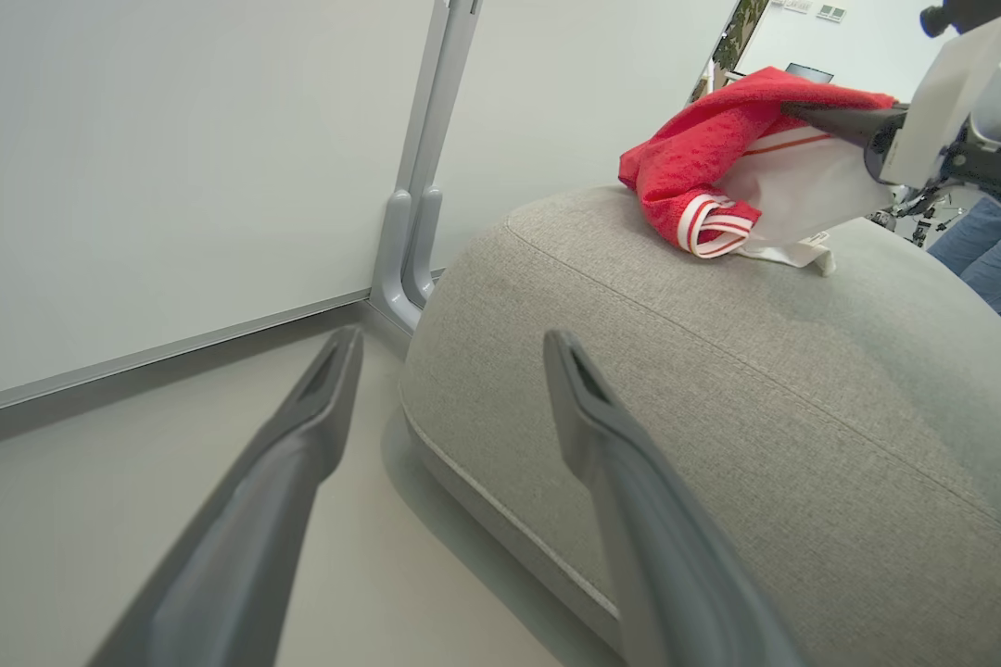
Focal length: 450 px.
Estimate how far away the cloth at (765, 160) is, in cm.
33.4
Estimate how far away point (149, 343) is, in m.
0.48
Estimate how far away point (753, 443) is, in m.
0.26
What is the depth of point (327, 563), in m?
0.42
